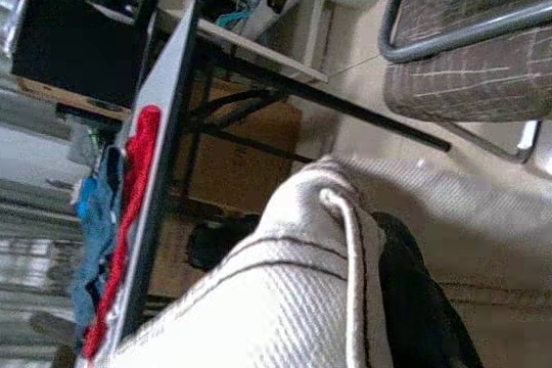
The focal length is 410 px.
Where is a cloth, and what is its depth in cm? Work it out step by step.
Location: (140, 146)
Endpoints: (97, 348), (149, 105)
Size in pixels = √((149 − 97)² + (348 − 105)²) = 249 px
Actual size ≈ 44.4 cm
Depth = focal length × actual size ÷ size in pixels = 410 × 44.4 ÷ 249 = 73.1 cm
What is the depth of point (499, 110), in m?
0.539
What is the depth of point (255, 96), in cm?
90.8
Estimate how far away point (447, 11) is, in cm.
56.1
